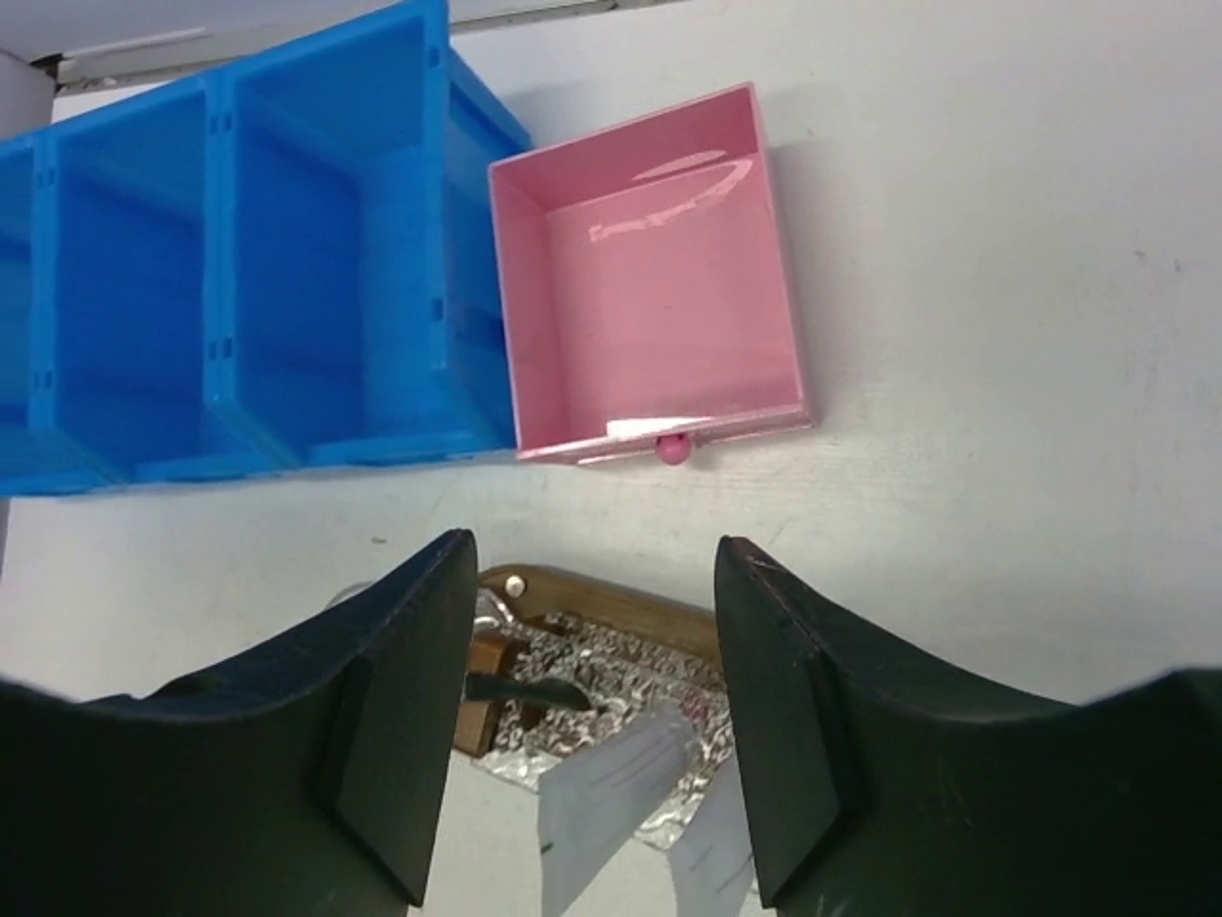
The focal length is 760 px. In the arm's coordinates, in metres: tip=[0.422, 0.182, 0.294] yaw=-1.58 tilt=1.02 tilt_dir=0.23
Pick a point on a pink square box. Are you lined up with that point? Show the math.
Pink square box: pixel (638, 243)
Spot straight below the gripper: (787, 542)
Gap right in the picture ≈ -0.084 m
Gap up in the picture ≈ 0.178 m
Picture right, in the arm's axes = (cos(yaw), sin(yaw)) = (cos(-1.58), sin(-1.58)) = (-0.009, -1.000)
Picture up, in the arm's axes = (-sin(yaw), cos(yaw)) = (1.000, -0.009)
Move = gap right * picture right + gap up * picture up = -0.084 * (-0.009, -1.000) + 0.178 * (1.000, -0.009) = (0.179, 0.082) m
Target = tip + move = (0.422, 0.182) + (0.179, 0.082) = (0.601, 0.264) m
Length of the move = sqrt(0.179^2 + 0.082^2) = 0.197 m
Lined up (within 0.02 m)? 0.197 >= 0.02, so no
